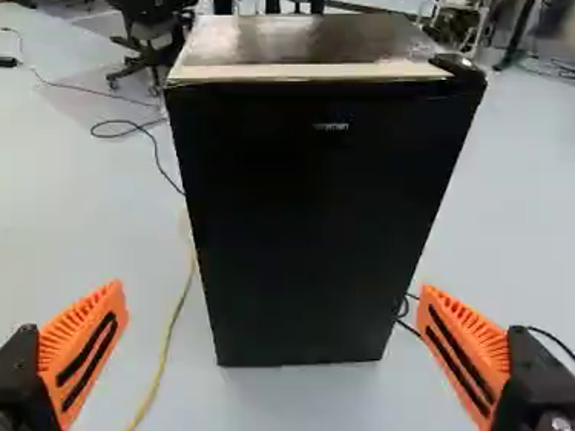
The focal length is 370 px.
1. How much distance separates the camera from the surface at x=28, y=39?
Approx. 341.1 centimeters
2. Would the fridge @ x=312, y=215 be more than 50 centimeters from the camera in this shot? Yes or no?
Yes
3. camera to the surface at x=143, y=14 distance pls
Approx. 205.9 centimeters
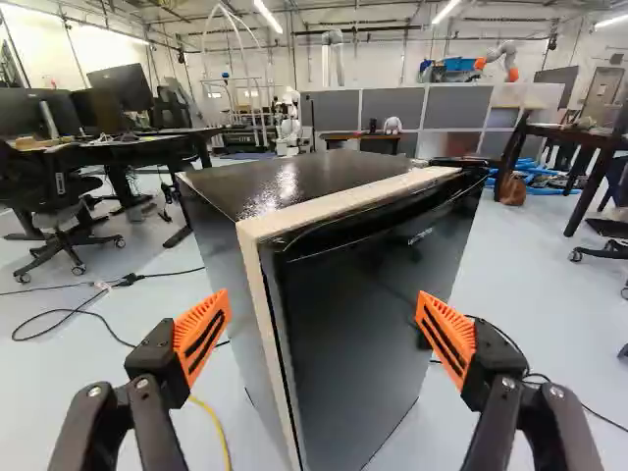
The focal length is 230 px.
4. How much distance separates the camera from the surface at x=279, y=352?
Approx. 29.2 centimeters
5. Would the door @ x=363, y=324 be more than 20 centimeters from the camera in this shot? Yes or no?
Yes
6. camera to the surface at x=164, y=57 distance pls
Approx. 558.7 centimeters
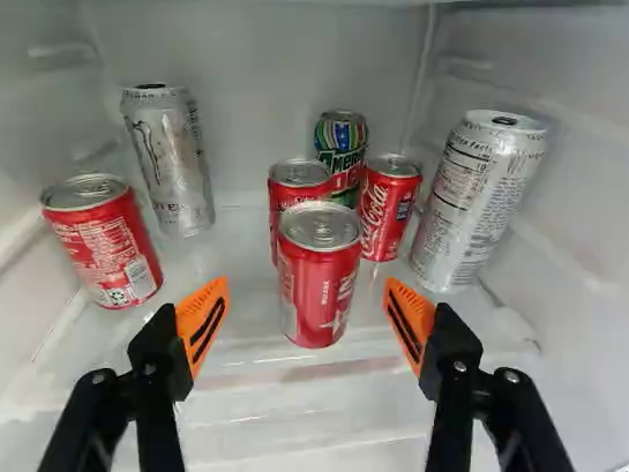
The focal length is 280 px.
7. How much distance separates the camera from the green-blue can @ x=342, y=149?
Approx. 32.3 centimeters
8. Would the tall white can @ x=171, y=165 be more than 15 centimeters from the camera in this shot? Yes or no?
Yes
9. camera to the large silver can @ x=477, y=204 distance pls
Approx. 21.1 centimeters
